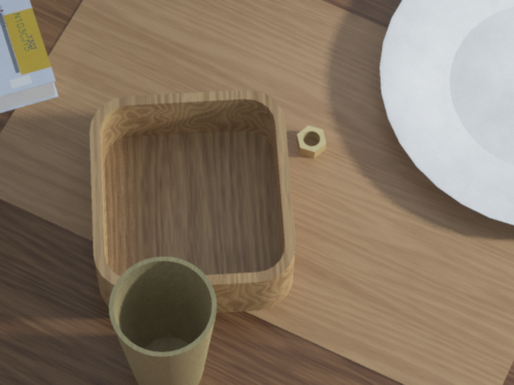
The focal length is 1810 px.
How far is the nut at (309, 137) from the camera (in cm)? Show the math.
Actual size ≈ 2.3 cm
Edge pixels: (307, 126), (314, 157)
Apparent size = sqrt((314 - 307)^2 + (157 - 126)^2) = 32 px
Distance = focal length * actual size / apparent size = 1810 * 2.3 / 32 = 130.1 cm
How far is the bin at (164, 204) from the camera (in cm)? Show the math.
Actual size ≈ 13.6 cm
Edge pixels: (92, 208), (290, 198)
Apparent size = sqrt((290 - 92)^2 + (208 - 198)^2) = 198 px
Distance = focal length * actual size / apparent size = 1810 * 13.6 / 198 = 124.3 cm
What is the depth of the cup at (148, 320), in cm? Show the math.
Actual size ≈ 6.5 cm
Edge pixels: (111, 320), (214, 320)
Apparent size = 214 - 111 = 103 px
Distance = focal length * actual size / apparent size = 1810 * 6.5 / 103 = 114.2 cm
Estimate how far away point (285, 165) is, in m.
1.256
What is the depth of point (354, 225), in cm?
129.4
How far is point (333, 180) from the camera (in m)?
1.309
